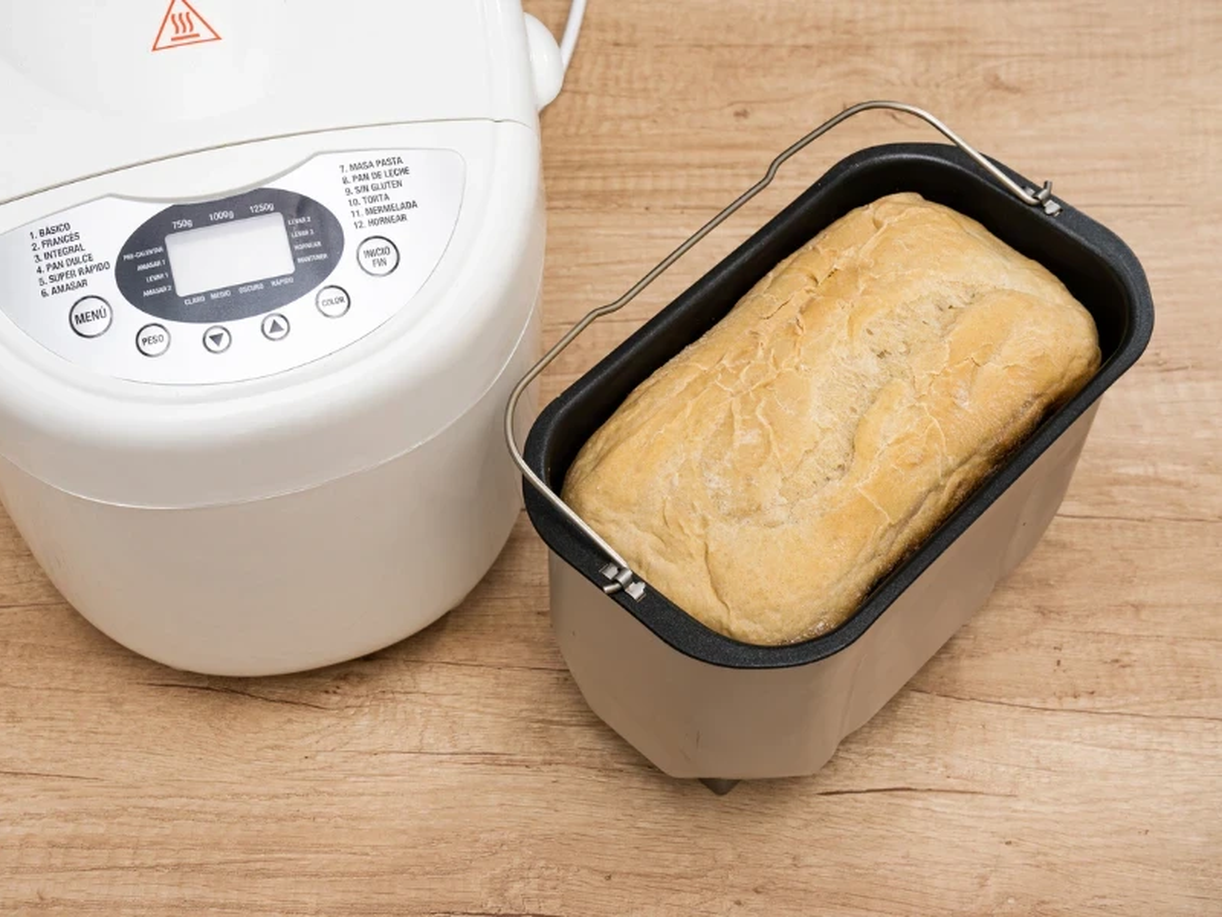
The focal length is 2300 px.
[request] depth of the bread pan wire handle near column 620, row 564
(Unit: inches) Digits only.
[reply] 32.4
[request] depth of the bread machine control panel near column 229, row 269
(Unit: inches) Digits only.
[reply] 33.4
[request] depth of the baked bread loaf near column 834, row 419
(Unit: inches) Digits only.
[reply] 34.0
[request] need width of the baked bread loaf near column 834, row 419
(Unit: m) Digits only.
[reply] 0.112
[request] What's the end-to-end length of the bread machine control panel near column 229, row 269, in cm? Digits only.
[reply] 16.9
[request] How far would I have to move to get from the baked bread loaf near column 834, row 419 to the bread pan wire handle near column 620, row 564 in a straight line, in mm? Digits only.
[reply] 105
